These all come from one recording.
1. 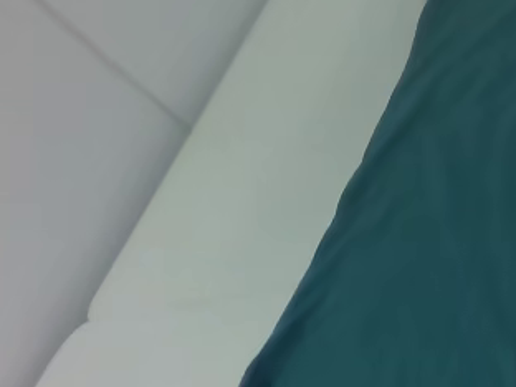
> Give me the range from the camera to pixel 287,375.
21.9 inches
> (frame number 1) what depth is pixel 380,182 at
24.3 inches
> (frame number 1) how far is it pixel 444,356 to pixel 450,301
1.4 inches
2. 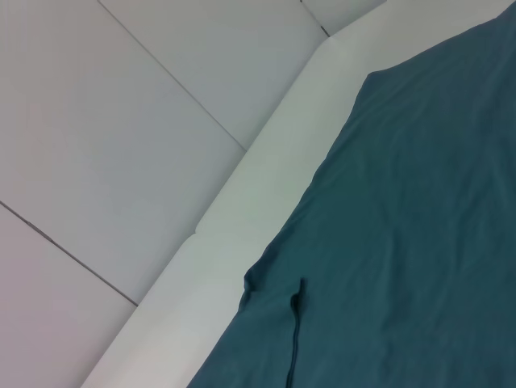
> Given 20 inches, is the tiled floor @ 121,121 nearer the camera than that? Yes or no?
no
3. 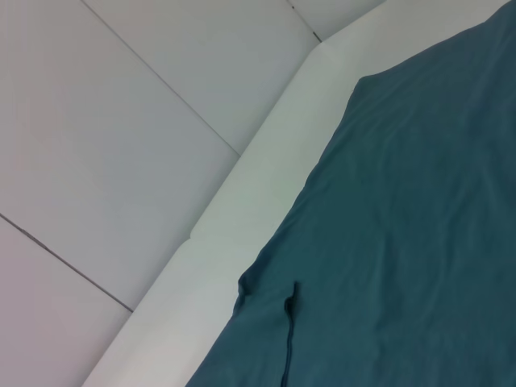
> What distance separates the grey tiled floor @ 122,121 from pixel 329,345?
25.0 inches
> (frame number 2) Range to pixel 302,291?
19.6 inches
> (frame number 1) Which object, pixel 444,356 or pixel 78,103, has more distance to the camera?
pixel 78,103
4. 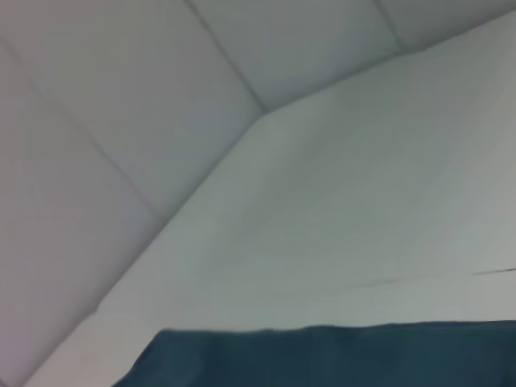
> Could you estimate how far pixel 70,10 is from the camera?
40.9 inches
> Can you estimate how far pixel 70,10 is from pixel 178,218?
16.1 inches
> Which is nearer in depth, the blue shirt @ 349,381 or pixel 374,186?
the blue shirt @ 349,381
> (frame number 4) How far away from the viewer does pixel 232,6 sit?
45.5 inches
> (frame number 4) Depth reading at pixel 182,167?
45.4 inches
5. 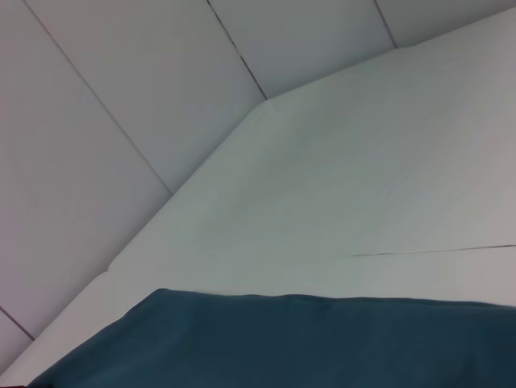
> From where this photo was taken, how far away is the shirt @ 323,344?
16.7 inches
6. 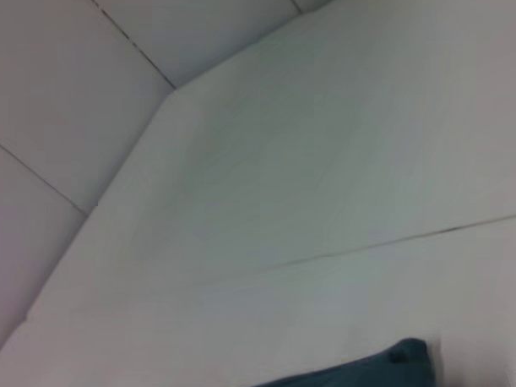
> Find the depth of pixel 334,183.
19.9 inches
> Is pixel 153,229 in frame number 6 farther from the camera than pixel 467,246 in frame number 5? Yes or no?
yes
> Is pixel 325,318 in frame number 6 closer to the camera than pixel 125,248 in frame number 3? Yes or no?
yes
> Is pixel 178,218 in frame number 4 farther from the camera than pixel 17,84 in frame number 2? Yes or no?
yes
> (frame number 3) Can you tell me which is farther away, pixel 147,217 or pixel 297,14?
pixel 297,14
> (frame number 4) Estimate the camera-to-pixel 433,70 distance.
34.6 inches
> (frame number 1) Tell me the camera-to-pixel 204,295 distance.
28.5 inches
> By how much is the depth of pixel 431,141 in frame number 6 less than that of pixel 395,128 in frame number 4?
13.5 inches
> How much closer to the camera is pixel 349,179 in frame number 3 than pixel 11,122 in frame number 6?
12.3 inches
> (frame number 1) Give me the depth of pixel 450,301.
19.3 inches
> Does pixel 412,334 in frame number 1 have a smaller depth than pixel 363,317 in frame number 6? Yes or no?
no
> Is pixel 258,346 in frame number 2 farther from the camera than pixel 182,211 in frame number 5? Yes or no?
no
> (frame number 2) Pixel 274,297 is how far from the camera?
20.6 inches
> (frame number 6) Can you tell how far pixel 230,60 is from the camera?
40.8 inches
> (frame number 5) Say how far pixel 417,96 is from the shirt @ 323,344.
17.9 inches
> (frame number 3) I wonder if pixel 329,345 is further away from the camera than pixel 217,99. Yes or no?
no
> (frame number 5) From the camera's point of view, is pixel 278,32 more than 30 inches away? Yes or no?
yes
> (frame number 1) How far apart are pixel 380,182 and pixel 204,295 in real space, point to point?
6.9 inches
